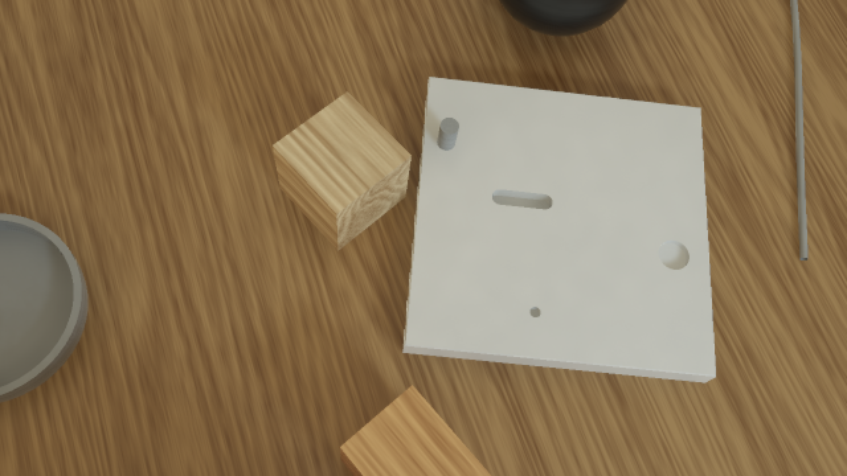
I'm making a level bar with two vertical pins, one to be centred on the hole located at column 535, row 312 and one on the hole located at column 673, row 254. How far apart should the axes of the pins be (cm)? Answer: 6
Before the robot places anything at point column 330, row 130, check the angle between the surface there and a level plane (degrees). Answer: 0
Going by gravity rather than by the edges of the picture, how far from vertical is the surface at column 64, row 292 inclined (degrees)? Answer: 90
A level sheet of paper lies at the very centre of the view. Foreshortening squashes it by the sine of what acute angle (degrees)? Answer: 67
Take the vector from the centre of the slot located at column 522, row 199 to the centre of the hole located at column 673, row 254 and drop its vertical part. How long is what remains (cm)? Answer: 7
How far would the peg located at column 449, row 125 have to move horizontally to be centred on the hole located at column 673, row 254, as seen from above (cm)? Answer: 10
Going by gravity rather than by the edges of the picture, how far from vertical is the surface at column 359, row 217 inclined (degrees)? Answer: 0
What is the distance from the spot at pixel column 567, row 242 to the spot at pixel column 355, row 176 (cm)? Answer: 9
